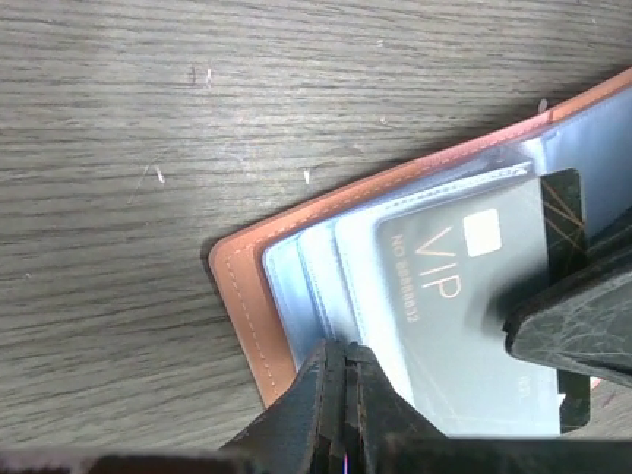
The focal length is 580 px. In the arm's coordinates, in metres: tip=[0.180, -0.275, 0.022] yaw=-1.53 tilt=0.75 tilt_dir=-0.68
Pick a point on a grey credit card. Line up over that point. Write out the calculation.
Grey credit card: pixel (468, 256)
Spot straight below the gripper: (323, 346)
Error right in the picture ≈ 0.034 m
Error up in the picture ≈ 0.025 m
Picture right, in the arm's axes = (cos(yaw), sin(yaw)) = (cos(-1.53), sin(-1.53)) = (0.041, -0.999)
Picture up, in the arm's axes = (-sin(yaw), cos(yaw)) = (0.999, 0.041)
Move = error right × picture right + error up × picture up = 0.034 × (0.041, -0.999) + 0.025 × (0.999, 0.041) = (0.026, -0.033) m
Target = tip + move = (0.180, -0.275) + (0.026, -0.033) = (0.206, -0.308) m
Length of the move = √(0.026² + (-0.033)²) = 0.042 m
Lined up to begin with (within 0.02 m)? 0.042 ≥ 0.02, so no
